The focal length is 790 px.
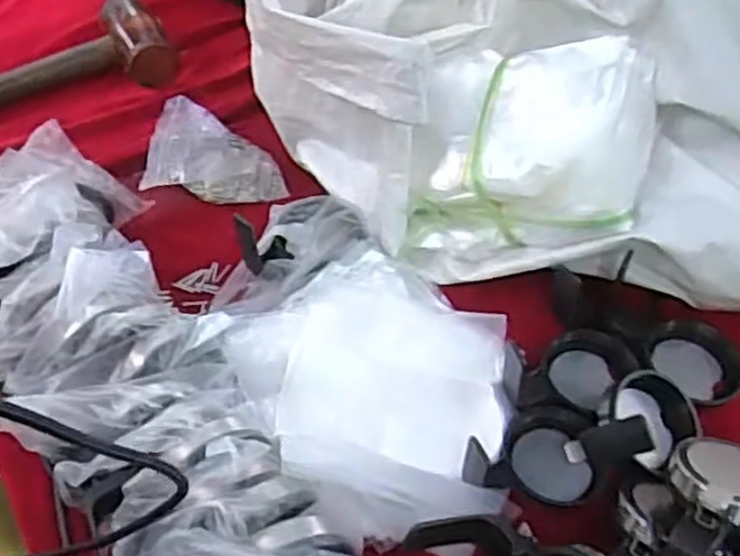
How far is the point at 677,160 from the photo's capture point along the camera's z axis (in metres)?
0.62

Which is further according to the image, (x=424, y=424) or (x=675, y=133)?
(x=675, y=133)

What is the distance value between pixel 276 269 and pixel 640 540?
316mm

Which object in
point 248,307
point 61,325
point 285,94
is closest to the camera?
point 61,325

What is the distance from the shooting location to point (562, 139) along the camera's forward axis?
0.60m

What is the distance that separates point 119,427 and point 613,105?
1.412 ft

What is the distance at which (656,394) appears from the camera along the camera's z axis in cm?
55.2

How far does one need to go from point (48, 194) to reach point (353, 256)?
22.9 cm

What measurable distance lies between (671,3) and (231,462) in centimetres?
49.5

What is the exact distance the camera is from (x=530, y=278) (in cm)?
62.5

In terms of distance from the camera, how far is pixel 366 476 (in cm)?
45.9

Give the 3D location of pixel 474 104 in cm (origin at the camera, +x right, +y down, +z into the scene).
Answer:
(8.6, -14.2, 64.7)

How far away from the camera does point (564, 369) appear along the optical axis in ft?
1.99

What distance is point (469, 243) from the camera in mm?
626

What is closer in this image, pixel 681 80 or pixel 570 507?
pixel 570 507

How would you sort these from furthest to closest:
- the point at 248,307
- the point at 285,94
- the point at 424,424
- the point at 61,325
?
1. the point at 285,94
2. the point at 248,307
3. the point at 424,424
4. the point at 61,325

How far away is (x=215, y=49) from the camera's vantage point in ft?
2.75

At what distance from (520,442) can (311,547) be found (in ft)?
0.60

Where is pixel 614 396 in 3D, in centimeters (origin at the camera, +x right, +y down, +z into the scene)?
(17.1, 8.2, 55.0)

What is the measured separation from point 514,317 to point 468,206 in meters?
0.10

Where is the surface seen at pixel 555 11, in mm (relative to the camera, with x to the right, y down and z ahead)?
(173, -248, 735)

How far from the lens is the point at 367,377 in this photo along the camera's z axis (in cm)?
56.4

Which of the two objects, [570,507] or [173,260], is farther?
[173,260]
